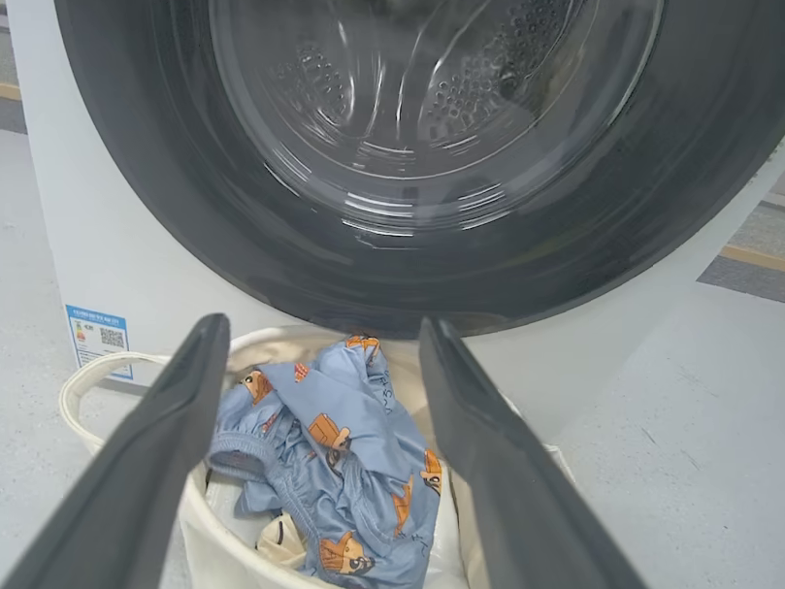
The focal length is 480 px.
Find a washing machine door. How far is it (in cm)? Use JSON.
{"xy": [158, 132], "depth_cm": 35.5}
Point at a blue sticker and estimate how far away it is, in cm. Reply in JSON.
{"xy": [97, 335], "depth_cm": 56.4}
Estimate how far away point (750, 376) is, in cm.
89.4
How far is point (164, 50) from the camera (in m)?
0.332
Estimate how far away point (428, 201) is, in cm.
42.4
